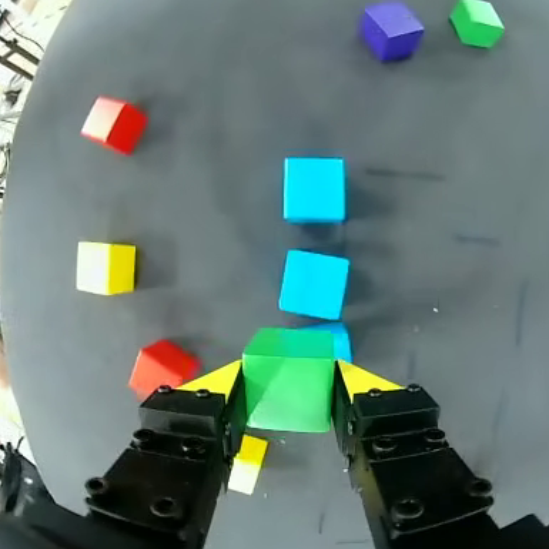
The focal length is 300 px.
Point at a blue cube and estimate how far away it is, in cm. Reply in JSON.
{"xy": [314, 280], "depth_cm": 14.3}
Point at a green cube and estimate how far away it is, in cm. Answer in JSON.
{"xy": [288, 364], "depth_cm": 9.1}
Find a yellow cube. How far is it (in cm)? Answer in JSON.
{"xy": [106, 265], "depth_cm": 15.0}
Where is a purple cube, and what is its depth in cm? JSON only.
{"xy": [391, 29], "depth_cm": 14.1}
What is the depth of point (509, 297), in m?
0.166
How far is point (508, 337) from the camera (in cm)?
16.6
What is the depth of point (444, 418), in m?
0.169
